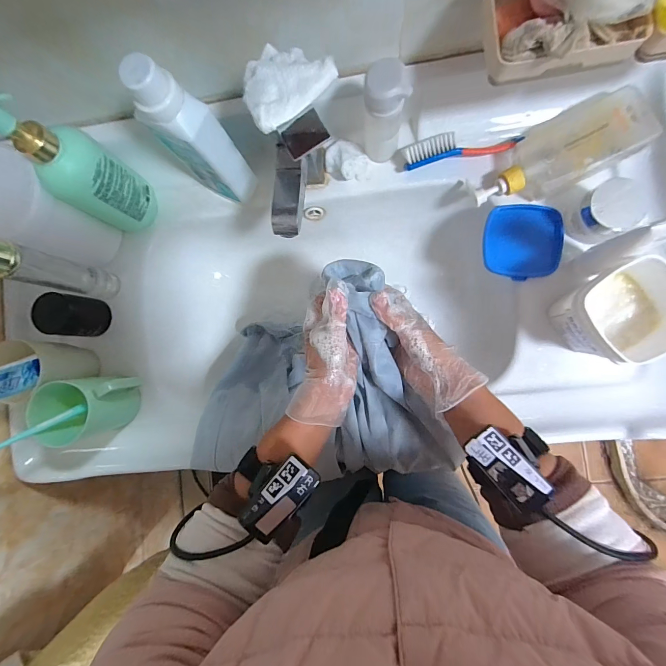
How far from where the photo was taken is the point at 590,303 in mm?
404

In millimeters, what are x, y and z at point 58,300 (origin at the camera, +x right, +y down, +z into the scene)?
(-369, -43, 452)

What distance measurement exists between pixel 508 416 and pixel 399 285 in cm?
31.1

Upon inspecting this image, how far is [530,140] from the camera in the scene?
42.5 centimetres

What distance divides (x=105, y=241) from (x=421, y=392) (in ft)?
1.594

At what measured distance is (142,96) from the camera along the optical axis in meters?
0.301

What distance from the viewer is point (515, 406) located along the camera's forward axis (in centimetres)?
44.1

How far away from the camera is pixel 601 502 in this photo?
28.9 cm

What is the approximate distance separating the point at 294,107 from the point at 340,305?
0.622ft

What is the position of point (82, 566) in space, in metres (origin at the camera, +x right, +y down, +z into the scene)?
(-0.426, 0.397, 0.572)

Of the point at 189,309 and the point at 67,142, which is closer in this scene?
the point at 67,142

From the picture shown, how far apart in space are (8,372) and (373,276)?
404 millimetres

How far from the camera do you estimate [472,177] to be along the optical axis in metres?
0.457

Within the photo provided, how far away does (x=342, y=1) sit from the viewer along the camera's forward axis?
13.11 inches

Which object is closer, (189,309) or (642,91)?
(642,91)

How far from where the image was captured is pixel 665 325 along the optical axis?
0.363m

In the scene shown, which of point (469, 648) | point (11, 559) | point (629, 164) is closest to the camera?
point (469, 648)

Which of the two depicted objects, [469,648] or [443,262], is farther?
[443,262]

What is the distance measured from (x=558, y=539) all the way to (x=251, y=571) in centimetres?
25.6

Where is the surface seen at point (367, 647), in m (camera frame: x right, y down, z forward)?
(0.018, 0.161, 0.172)

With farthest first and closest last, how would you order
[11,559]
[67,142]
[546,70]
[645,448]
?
[645,448], [11,559], [67,142], [546,70]

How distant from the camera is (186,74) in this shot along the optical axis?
0.392 metres

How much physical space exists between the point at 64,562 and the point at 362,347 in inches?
23.87
